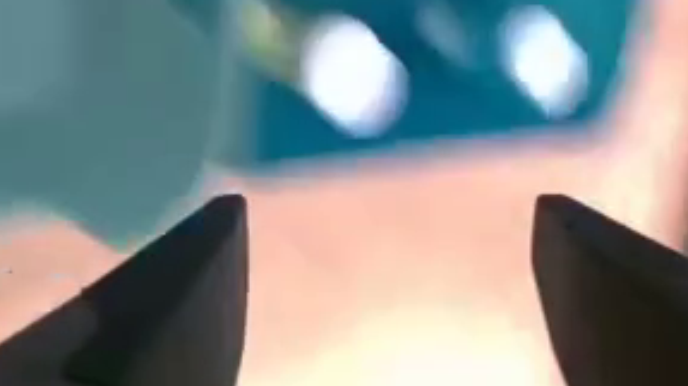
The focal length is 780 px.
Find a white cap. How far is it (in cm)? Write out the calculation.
Location: (353, 77)
Edge pixels: (318, 109), (382, 45)
Apparent size = sqrt((382 - 318)^2 + (109 - 45)^2) = 91 px
True size: about 2.6 cm
Depth = focal length * true size / apparent size = 780 * 2.6 / 91 = 22.3 cm
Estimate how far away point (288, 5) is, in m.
0.28
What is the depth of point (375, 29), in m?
0.30
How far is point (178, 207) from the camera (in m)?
0.18
